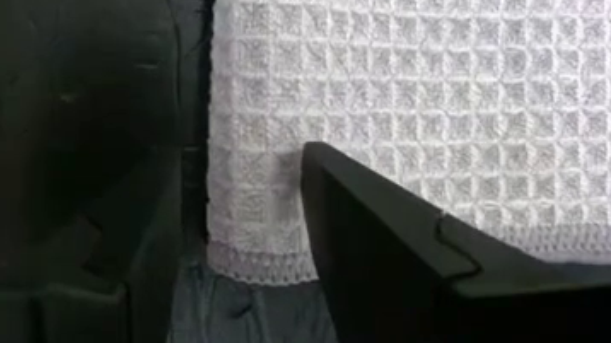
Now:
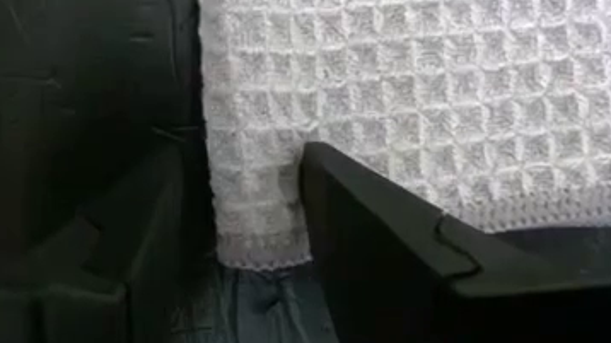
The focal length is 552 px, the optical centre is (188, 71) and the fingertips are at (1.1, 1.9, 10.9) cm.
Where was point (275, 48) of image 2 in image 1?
[282, 74]
